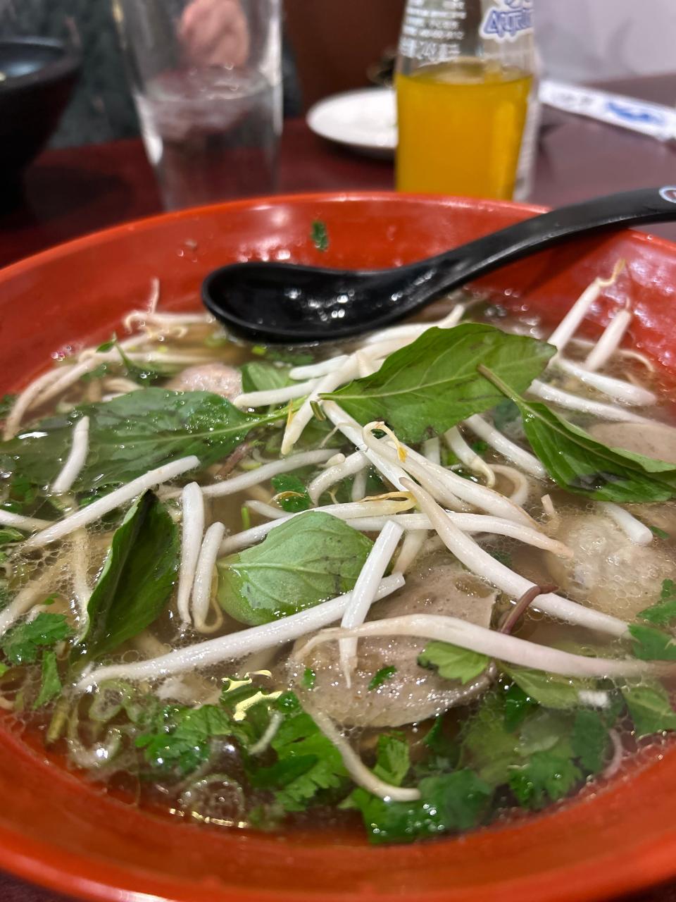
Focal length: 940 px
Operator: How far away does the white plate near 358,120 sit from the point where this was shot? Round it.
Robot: 0.49m
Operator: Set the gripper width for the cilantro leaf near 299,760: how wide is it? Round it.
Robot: 0.02m
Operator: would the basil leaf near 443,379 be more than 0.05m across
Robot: no
